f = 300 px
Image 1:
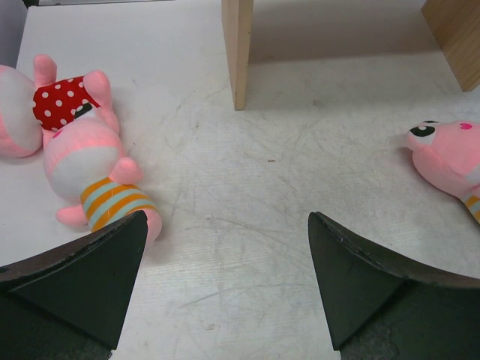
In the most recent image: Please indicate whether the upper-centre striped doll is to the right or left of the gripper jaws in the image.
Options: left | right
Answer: left
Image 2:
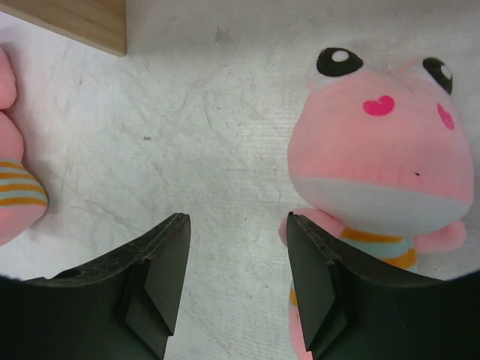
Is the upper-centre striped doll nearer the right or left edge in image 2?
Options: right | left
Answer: right
